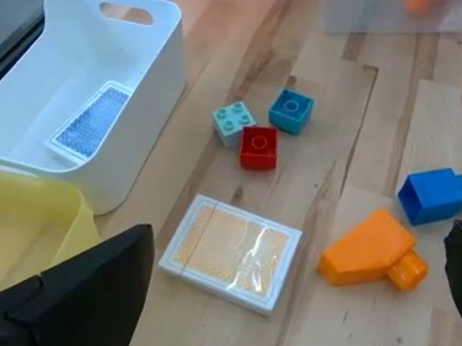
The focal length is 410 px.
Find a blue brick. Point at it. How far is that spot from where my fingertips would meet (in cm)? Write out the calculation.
Where the fingertips would meet: pixel (298, 240), depth ≈ 11.0 cm
Blue brick: pixel (438, 191), depth ≈ 31.7 cm
Forward = object depth − fingertip depth = 31.7 − 11.0 = 20.7 cm
Right of the fingertips ≈ 13.0 cm
Down from the fingertips ≈ -0.1 cm
Straight-line distance = √(forward² + right² + down²) = √(20.7² + 13.0² + (-0.1)²) = 24.4 cm
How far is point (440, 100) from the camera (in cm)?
41.1
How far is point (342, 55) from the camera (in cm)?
44.7
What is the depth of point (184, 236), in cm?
31.0
